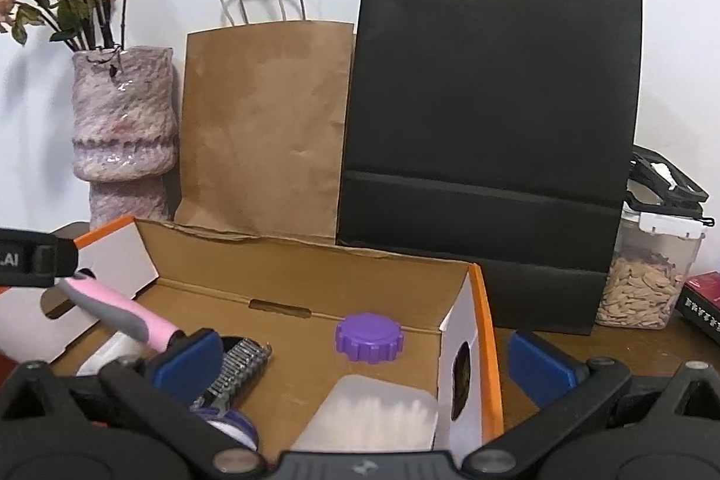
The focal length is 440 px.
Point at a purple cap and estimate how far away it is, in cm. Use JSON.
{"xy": [366, 337], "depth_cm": 32.5}
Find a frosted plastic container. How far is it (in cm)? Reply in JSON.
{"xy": [366, 413], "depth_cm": 21.8}
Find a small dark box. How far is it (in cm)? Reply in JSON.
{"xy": [710, 302], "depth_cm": 36.0}
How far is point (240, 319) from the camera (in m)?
0.362
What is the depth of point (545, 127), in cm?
33.5
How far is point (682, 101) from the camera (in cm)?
39.8
